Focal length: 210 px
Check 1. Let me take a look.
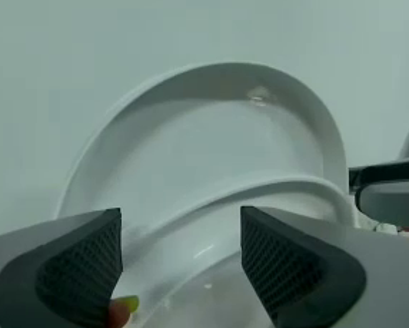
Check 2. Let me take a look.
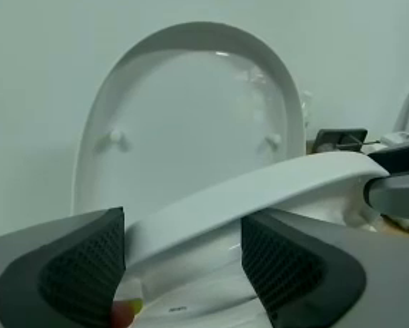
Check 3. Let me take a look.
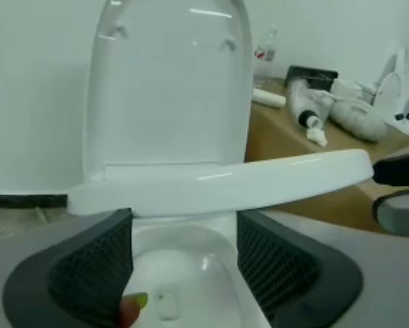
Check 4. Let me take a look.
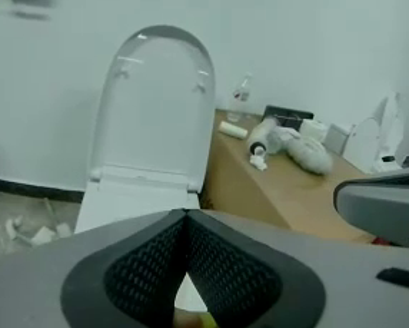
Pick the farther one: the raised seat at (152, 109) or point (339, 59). Point (339, 59).
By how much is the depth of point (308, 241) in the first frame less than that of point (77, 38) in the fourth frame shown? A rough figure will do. 59 cm.
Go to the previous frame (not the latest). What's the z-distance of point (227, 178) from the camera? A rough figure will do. 10 cm.
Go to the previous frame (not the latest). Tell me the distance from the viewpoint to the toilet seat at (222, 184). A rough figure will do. 10 cm.
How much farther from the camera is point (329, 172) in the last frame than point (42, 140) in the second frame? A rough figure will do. 29 cm.
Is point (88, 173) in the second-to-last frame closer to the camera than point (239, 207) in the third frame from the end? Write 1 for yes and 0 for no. 0
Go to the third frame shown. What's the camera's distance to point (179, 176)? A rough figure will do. 10 cm.
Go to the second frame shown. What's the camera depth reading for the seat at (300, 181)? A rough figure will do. 11 cm.
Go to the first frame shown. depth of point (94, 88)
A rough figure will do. 24 cm.
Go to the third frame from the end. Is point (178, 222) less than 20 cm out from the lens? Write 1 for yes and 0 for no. 1
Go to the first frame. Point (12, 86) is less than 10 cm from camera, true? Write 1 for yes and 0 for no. 0
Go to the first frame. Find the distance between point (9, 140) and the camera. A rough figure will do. 21 cm.
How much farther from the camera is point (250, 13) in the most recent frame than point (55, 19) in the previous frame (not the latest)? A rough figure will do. 36 cm.
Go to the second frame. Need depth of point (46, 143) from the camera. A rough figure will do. 45 cm.
